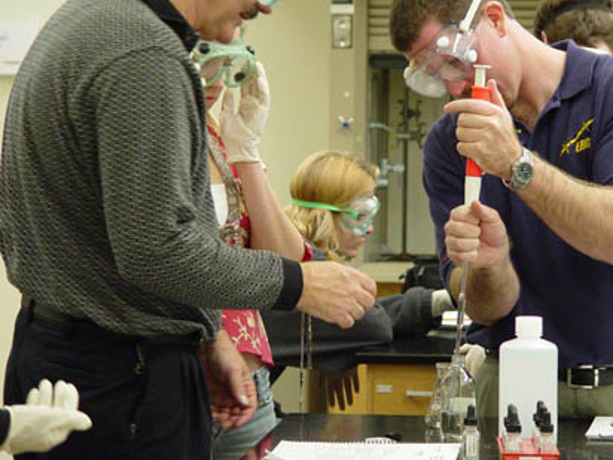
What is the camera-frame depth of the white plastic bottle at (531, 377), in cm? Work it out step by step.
Edge pixels: (528, 316), (528, 437)
Real size across the line of sight ~ 19.3 cm
Size in pixels = 437 - 316 = 121 px
Focal length ~ 1800 px
Distance from the camera = focal length * real size / size in pixels = 1800 * 19.3 / 121 = 287.1 cm
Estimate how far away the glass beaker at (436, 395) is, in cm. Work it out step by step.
Edge pixels: (442, 362), (431, 429)
Real size across the line of sight ~ 11.8 cm
Size in pixels = sqrt((442 - 431)**2 + (429 - 362)**2) = 68 px
Distance from the camera = focal length * real size / size in pixels = 1800 * 11.8 / 68 = 312.4 cm
